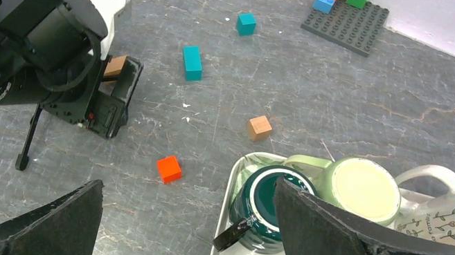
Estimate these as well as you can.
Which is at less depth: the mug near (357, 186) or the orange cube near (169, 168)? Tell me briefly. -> Going with the mug.
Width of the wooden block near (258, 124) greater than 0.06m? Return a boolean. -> False
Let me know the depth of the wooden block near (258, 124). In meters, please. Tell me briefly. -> Maybe 0.422m.
